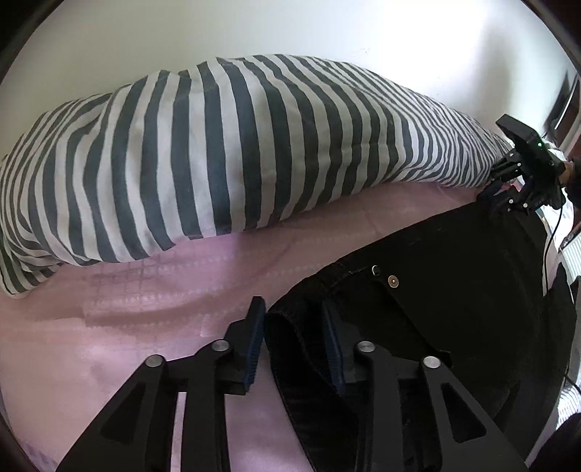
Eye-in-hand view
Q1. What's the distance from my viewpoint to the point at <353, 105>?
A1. 0.140 m

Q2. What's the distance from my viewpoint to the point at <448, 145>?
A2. 0.198 m

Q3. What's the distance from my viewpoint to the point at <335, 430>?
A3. 0.095 m

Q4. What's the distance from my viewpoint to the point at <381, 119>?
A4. 0.152 m

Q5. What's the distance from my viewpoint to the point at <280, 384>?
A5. 0.109 m

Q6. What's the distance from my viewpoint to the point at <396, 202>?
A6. 0.226 m

